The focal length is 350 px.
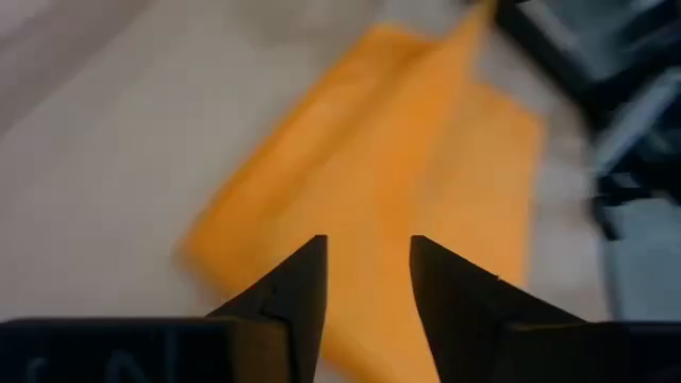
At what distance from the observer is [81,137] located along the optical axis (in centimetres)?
13.9

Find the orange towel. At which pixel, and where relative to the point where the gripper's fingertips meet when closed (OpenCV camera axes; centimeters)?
(404, 182), offset (3.2, -2.8, 12.5)

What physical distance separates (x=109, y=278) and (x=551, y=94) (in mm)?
513

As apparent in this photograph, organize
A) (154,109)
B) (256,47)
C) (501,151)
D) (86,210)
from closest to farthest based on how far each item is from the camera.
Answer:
(86,210) → (154,109) → (256,47) → (501,151)

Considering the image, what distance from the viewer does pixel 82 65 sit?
149 mm

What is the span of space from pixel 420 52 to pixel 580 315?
0.269 metres

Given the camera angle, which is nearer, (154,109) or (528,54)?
(154,109)

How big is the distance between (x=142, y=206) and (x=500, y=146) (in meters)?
0.302

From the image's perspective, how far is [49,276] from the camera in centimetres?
11.8

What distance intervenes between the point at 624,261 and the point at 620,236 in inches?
1.27

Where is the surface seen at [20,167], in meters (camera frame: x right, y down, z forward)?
(-0.118, -0.010, 0.125)

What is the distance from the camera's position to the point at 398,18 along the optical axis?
31.1 centimetres

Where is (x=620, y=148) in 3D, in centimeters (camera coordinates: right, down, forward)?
(34.8, -5.8, 42.7)

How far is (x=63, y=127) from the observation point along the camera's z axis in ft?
0.448

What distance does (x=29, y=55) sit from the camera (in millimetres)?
139

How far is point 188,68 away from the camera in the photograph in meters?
0.177

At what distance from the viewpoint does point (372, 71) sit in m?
0.257

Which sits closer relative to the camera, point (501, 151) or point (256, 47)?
point (256, 47)
